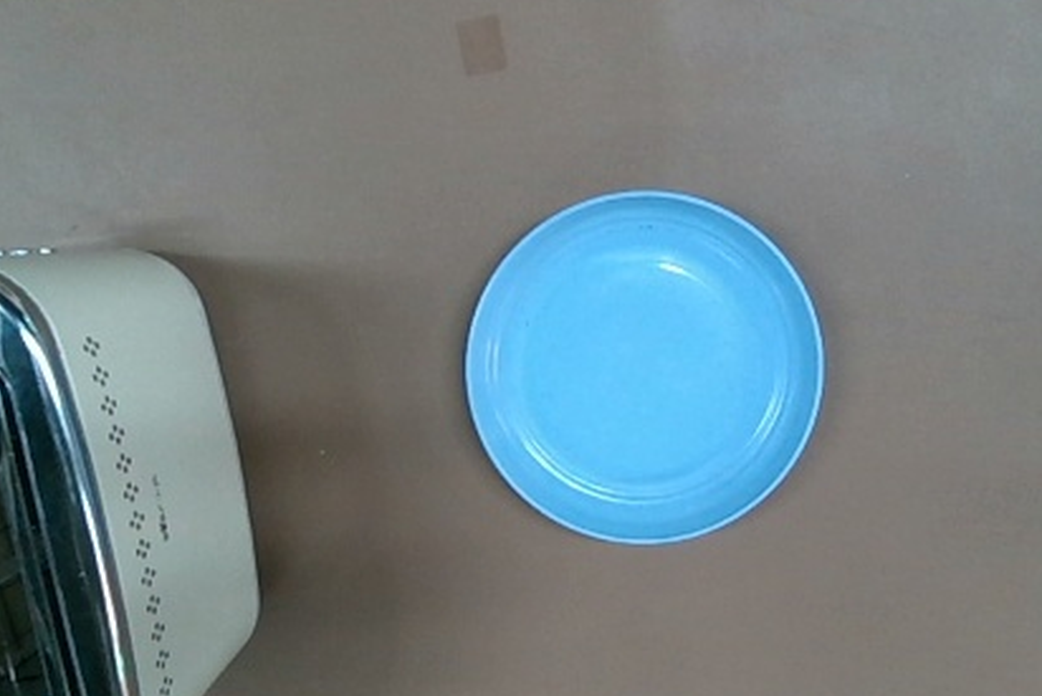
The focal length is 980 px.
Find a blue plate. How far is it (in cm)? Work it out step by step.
Pixel: (643, 355)
Endpoints: (466, 368), (823, 368)
Size in the image = 823 - 466 = 357 px
Actual size ~ 19.9 cm
Depth = focal length * actual size / size in the image = 980 * 19.9 / 357 = 54.6 cm
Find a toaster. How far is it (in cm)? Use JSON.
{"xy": [31, 393], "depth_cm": 39.1}
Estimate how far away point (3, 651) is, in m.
0.426
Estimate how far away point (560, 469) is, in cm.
56.7
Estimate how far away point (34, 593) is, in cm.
40.9
